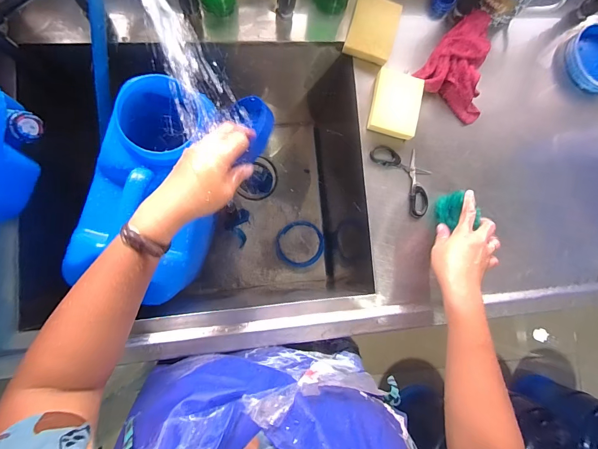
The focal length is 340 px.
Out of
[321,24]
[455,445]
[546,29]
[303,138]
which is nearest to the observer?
[455,445]

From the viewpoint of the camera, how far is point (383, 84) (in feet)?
1.818

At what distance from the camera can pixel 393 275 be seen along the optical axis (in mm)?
548

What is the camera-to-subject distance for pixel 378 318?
536 millimetres

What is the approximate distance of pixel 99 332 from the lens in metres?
0.335

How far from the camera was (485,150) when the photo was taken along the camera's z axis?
0.588 m

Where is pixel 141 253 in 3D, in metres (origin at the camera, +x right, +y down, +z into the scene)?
(-0.160, 0.029, 0.348)

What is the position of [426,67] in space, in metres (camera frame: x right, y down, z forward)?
(0.216, -0.267, 0.580)

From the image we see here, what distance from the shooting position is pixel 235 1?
56.1cm

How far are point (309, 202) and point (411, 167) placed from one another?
0.370 metres

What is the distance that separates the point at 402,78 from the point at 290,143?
406 millimetres

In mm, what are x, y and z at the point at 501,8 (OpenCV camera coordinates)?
(342, -365, 578)

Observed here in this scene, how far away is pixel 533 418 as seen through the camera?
3.615ft

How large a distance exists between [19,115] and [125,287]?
286 mm

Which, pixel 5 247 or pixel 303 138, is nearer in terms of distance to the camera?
pixel 5 247

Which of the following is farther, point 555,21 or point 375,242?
point 555,21

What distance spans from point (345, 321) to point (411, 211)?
0.212m

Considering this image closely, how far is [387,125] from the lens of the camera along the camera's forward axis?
559mm

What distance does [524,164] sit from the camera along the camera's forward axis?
62.1 cm

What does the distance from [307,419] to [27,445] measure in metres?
0.211

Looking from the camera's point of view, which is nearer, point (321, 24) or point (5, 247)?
point (5, 247)

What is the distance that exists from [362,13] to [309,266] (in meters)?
0.561

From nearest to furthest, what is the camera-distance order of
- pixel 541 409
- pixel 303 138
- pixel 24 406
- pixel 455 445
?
pixel 24 406 → pixel 455 445 → pixel 303 138 → pixel 541 409
